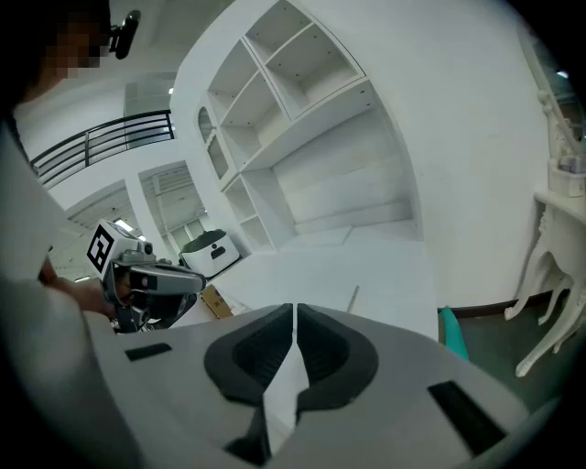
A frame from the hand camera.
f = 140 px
Question: whats closer to the camera pixel (261, 164) or the stick located at (353, 298)
Answer: The stick located at (353, 298)

Question: How far is pixel (415, 193) from where the picture was taken? Round it.
Answer: 0.32 m

Question: Estimate depth: pixel (250, 253). Round it.
Answer: 1.58 m

Question: Camera distance of pixel (315, 240)? Round it.
Answer: 0.73 m

Question: dist pixel (386, 187) to the stick located at (353, 298)? Round it.
Answer: 0.52 m

Question: What is the distance between the camera and pixel (328, 255)? Round it.
Answer: 0.54 m

